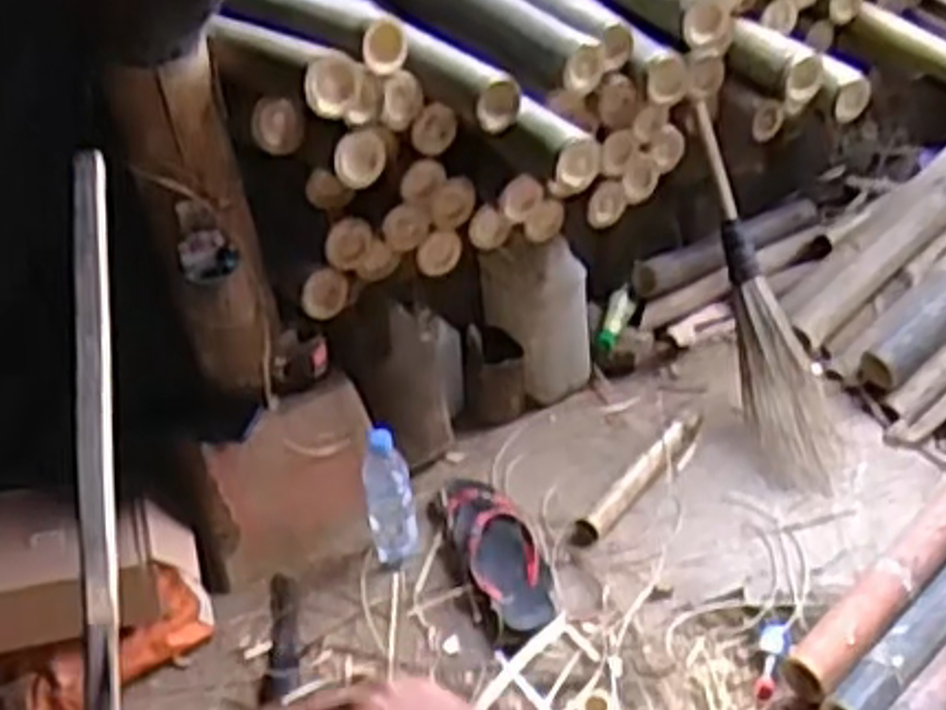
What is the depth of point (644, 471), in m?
1.937
